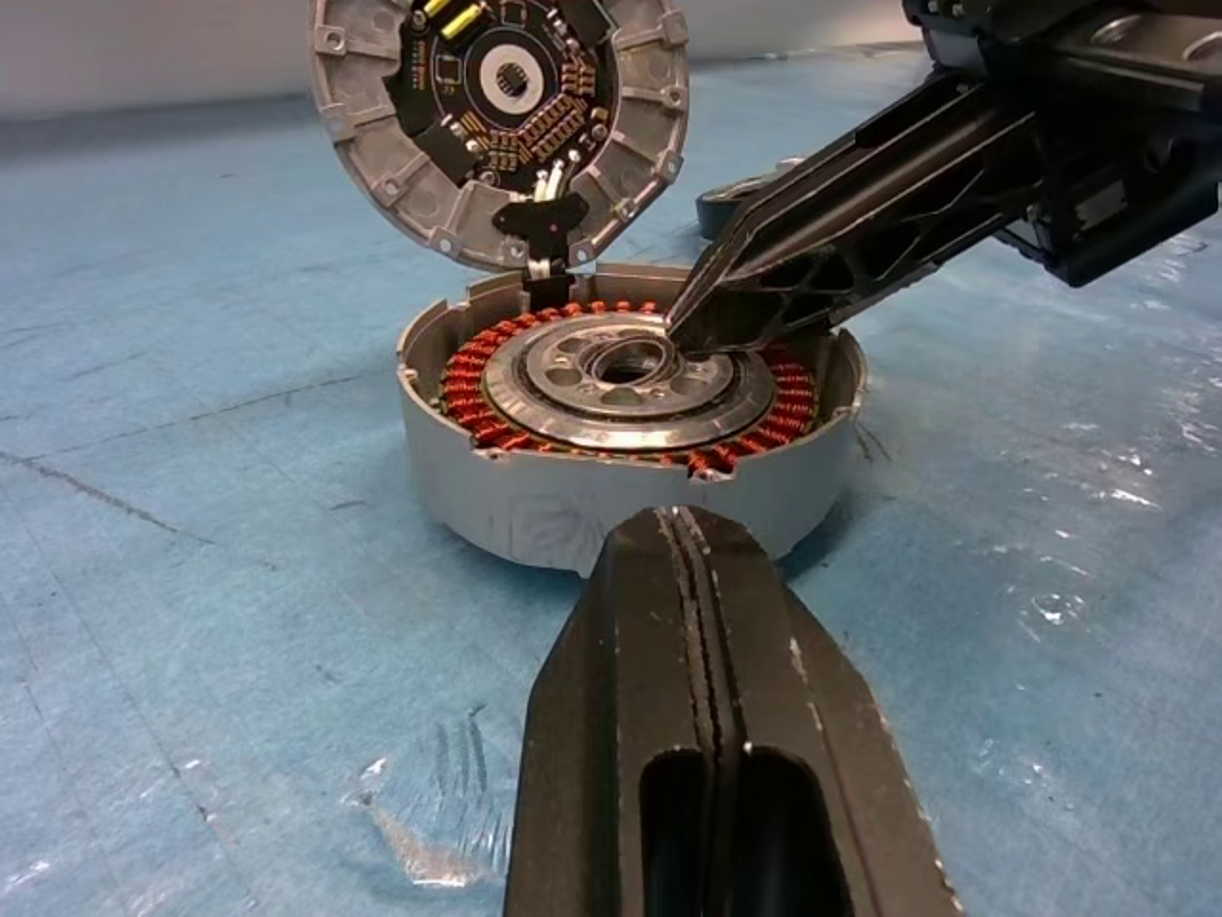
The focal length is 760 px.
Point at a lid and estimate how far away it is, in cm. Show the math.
Location: (510, 132)
Edge pixels: (331, 134), (684, 134)
Size in pixels = 684 - 331 = 353 px
Actual size ≈ 8.4 cm
Depth = focal length · actual size / size in pixels = 760 · 8.4 / 353 = 18.1 cm
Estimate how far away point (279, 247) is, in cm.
29.5
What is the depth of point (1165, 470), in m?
0.180
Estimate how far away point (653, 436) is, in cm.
13.8
